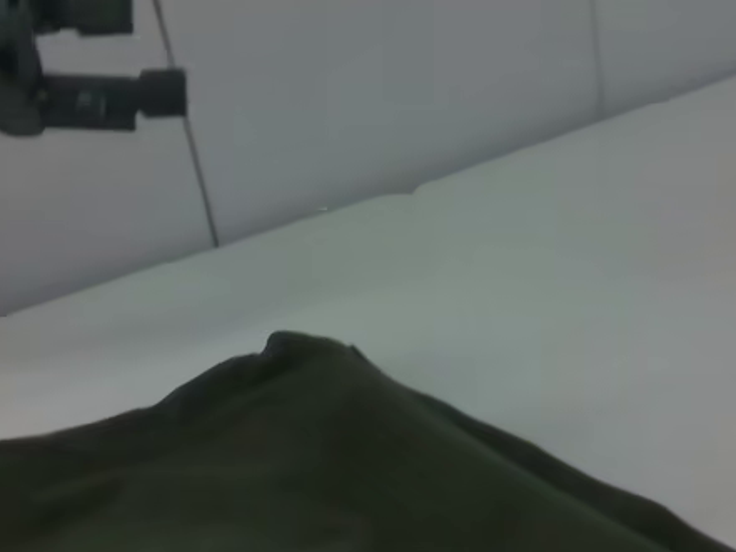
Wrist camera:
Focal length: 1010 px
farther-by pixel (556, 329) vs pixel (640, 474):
5.3 inches
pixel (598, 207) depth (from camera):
27.6 inches
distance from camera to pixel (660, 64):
37.3 inches
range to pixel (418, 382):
19.7 inches
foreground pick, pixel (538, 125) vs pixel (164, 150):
Pixel (164, 150)
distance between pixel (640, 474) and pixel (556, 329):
5.7 inches
